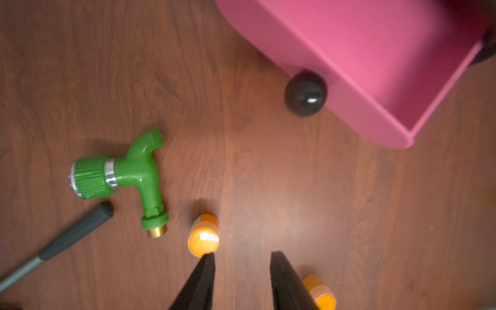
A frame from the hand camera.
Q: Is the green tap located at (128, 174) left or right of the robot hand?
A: left
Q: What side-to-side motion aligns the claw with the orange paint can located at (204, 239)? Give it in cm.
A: left 4.3 centimeters
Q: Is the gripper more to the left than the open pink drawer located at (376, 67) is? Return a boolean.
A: true
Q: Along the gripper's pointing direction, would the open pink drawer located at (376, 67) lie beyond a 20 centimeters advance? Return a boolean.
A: false
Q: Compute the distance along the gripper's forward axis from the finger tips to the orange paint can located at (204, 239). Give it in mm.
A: 66 millimeters
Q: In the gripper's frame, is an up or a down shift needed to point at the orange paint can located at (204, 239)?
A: down
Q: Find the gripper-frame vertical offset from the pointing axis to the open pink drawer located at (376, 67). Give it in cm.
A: up 8.6 centimeters
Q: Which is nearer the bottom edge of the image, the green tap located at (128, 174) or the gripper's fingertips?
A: the gripper's fingertips
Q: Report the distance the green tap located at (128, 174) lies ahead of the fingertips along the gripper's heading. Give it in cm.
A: 8.3 centimeters
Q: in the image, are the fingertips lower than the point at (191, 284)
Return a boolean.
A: false
